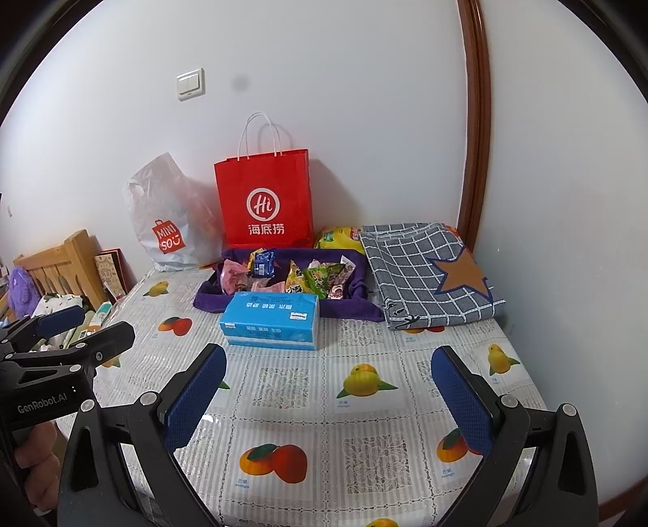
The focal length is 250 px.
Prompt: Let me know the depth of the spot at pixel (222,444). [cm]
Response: approx. 24.5 cm

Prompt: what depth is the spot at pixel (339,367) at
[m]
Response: approx. 0.363 m

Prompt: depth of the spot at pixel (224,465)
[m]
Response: approx. 0.221 m

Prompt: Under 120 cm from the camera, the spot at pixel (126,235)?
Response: yes

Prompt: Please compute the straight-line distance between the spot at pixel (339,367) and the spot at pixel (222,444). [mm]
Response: approx. 207 mm

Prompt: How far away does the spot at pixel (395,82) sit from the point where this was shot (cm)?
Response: approx. 49.8 cm

